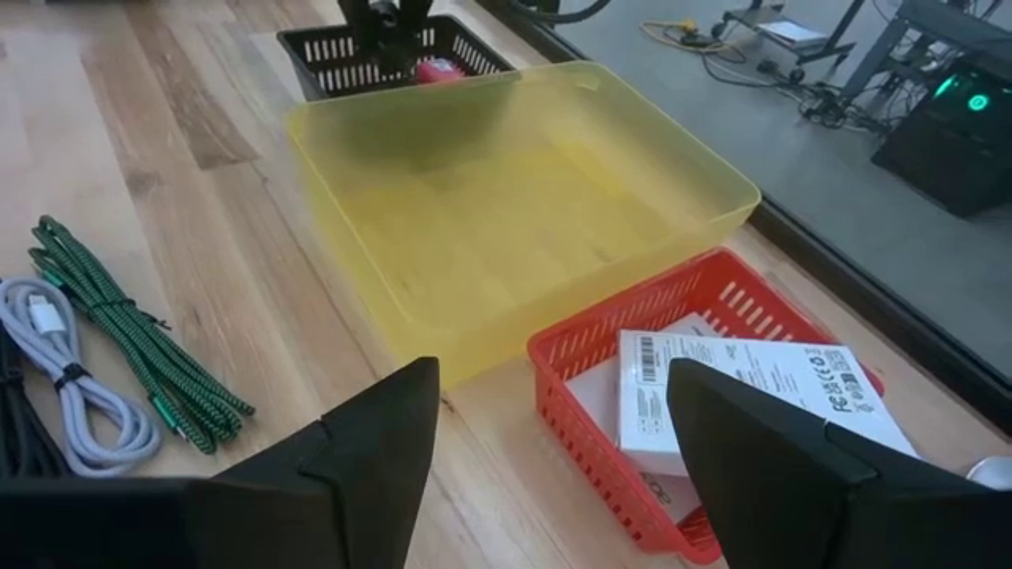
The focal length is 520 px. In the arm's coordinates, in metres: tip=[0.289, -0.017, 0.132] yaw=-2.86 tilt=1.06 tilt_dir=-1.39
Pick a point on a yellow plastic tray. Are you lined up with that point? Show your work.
Yellow plastic tray: pixel (514, 190)
Going straight down, the gripper lands at: (464, 549)
Offset right in the picture ≈ 0.024 m
Offset up in the picture ≈ 0.255 m
Picture right, in the arm's axes = (cos(yaw), sin(yaw)) = (cos(-2.86), sin(-2.86)) = (-0.961, -0.278)
Picture up, in the arm's axes = (-sin(yaw), cos(yaw)) = (0.278, -0.961)
Move = offset right × picture right + offset up × picture up = 0.024 × (-0.961, -0.278) + 0.255 × (0.278, -0.961) = (0.048, -0.252) m
Goal = tip + move = (0.289, -0.017) + (0.048, -0.252) = (0.337, -0.269) m
Distance to move = √(0.048² + (-0.252)²) = 0.257 m
Lined up (within 0.02 m)? 0.257 ≥ 0.02, so no
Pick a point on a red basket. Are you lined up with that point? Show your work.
Red basket: pixel (712, 286)
Going straight down, the gripper lands at: (464, 549)
Offset right in the picture ≈ 0.139 m
Offset up in the picture ≈ 0.144 m
Picture right, in the arm's axes = (cos(yaw), sin(yaw)) = (cos(-2.86), sin(-2.86)) = (-0.961, -0.278)
Picture up, in the arm's axes = (-sin(yaw), cos(yaw)) = (0.278, -0.961)
Move = offset right × picture right + offset up × picture up = 0.139 × (-0.961, -0.278) + 0.144 × (0.278, -0.961) = (-0.094, -0.177) m
Goal = tip + move = (0.289, -0.017) + (-0.094, -0.177) = (0.195, -0.194) m
Distance to move = √((-0.094)² + (-0.177)²) = 0.200 m
Lined up (within 0.02 m)? 0.200 ≥ 0.02, so no
